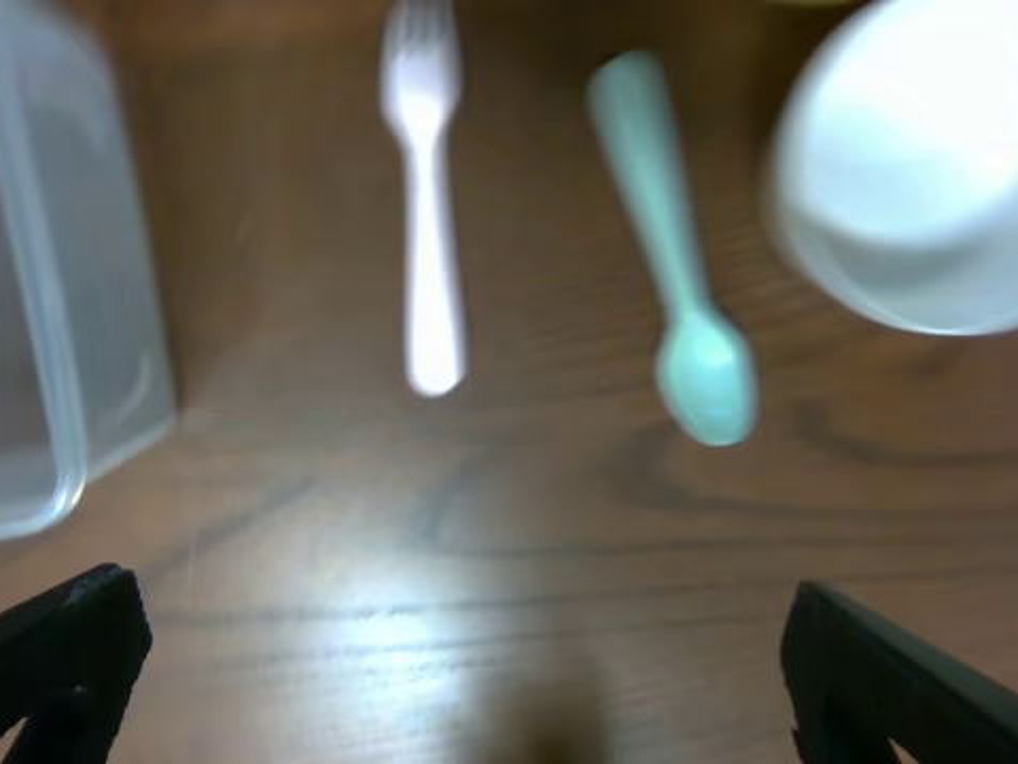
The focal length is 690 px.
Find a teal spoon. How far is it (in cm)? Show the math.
Location: (707, 385)
Edges: (627, 53), (722, 443)
Size in the image = sqrt((722 - 627)^2 + (443 - 53)^2) = 401 px
Real size ≈ 16.1 cm
Distance = focal length * real size / size in the image = 690 * 16.1 / 401 = 27.7 cm
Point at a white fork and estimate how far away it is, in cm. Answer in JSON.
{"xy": [420, 66], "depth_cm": 27.3}
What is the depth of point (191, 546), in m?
0.31
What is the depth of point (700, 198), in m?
0.28
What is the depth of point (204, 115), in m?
0.28
